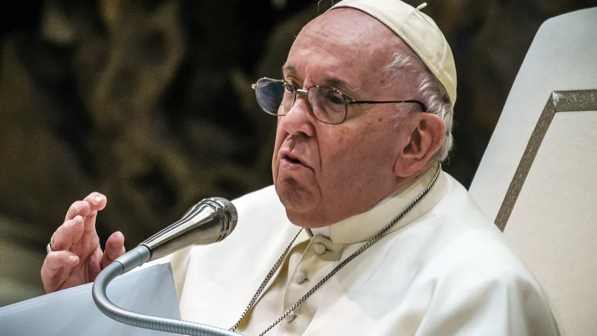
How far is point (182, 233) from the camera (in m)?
7.304
